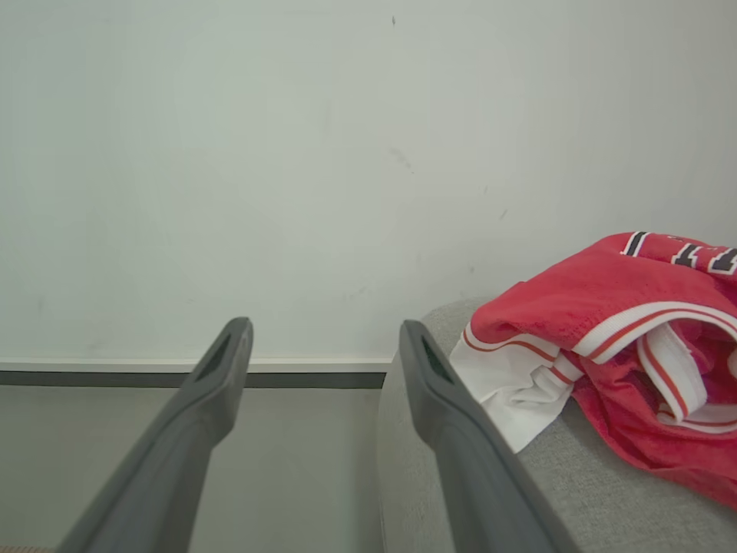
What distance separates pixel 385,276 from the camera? 62.4 cm
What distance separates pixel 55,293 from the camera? 59.6 cm
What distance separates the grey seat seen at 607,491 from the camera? 19.8 cm
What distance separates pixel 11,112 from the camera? 47.4 cm
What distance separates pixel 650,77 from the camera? 51.5 cm
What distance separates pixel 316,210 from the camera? 56.7 cm
